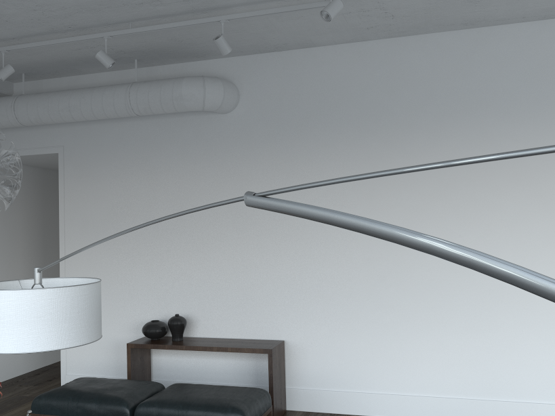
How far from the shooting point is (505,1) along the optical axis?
14.5 feet

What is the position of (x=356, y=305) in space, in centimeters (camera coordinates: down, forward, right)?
(84, 523, 68)

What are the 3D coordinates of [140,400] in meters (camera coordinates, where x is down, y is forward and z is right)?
(1.38, 4.32, -0.99)

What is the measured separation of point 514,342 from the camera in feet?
16.0

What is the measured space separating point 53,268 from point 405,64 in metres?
4.94

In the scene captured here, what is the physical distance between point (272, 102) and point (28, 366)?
428 centimetres

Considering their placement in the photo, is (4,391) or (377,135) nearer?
(377,135)

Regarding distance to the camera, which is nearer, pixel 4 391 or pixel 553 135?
pixel 553 135

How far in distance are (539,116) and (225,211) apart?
9.11 feet

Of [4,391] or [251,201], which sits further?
[4,391]

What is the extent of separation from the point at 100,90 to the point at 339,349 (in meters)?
3.19

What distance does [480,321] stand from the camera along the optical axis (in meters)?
4.95

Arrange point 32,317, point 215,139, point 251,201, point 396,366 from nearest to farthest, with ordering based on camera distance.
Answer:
point 251,201 < point 32,317 < point 396,366 < point 215,139

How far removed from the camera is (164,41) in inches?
199

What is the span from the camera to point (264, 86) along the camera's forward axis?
5495 mm

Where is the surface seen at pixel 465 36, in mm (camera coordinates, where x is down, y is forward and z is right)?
(-1421, 5011, 1562)

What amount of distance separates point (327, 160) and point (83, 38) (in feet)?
7.46

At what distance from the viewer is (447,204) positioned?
198 inches

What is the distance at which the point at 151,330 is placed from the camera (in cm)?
543

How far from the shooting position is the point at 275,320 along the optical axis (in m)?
5.43

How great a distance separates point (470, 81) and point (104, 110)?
10.6 feet

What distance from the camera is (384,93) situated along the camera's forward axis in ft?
17.0

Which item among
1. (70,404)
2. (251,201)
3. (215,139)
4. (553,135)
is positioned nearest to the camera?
(251,201)
